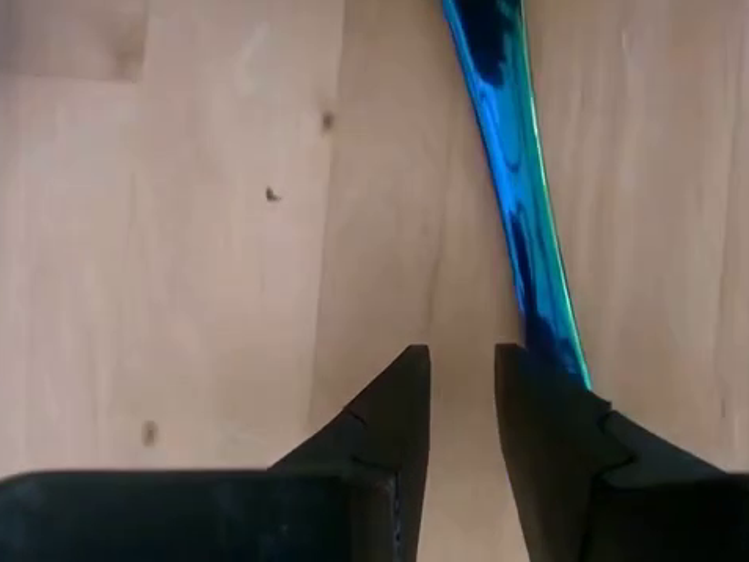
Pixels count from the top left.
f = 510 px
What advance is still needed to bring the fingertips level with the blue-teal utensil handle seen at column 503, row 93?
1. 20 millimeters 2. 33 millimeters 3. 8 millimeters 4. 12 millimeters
2
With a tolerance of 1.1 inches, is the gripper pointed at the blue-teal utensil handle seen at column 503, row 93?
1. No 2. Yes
1
